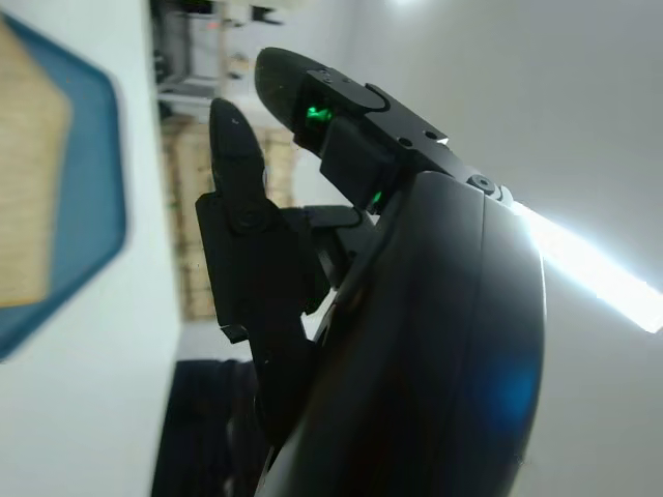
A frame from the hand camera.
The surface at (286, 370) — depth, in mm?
Approximately 70 mm
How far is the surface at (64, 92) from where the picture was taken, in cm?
Approximately 21.9 cm
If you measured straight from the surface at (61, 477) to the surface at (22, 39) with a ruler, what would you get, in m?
Approximately 0.289 m
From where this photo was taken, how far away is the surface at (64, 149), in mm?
Approximately 221 mm
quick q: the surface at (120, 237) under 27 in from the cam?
Yes
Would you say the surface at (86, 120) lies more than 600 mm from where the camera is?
No
